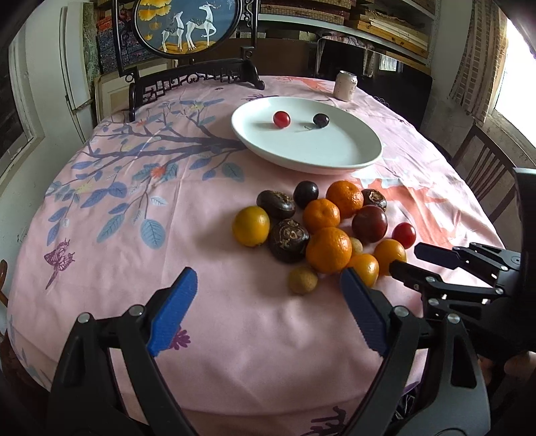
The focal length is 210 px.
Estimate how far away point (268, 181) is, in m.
0.256
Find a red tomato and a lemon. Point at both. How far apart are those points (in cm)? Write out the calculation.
Red tomato: pixel (404, 233), depth ≈ 18.9 cm
Lemon: pixel (252, 221), depth ≈ 17.8 cm
Gap across the image ≈ 16.4 cm
Depth gap = 18.9 - 17.8 = 1.1 cm
Distance = √(gap across the image² + depth gap²) = √(16.4² + 1.1²) = 16.4 cm
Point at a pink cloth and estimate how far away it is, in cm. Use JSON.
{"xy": [146, 203], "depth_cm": 21.9}
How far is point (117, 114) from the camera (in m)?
0.406
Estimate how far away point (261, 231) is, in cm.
18.0
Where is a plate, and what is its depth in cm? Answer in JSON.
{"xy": [347, 146], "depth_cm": 32.4}
